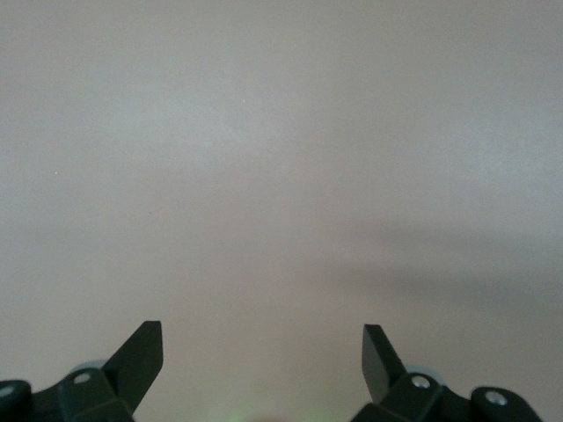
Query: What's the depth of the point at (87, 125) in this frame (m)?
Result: 0.629 meters
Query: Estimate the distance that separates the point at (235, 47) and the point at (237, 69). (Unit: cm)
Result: 3.8 centimeters
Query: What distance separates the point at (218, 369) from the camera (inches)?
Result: 26.3 inches
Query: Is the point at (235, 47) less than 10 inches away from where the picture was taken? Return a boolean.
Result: false
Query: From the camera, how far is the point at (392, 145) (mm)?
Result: 600 millimeters
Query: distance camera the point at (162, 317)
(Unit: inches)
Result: 26.1 inches
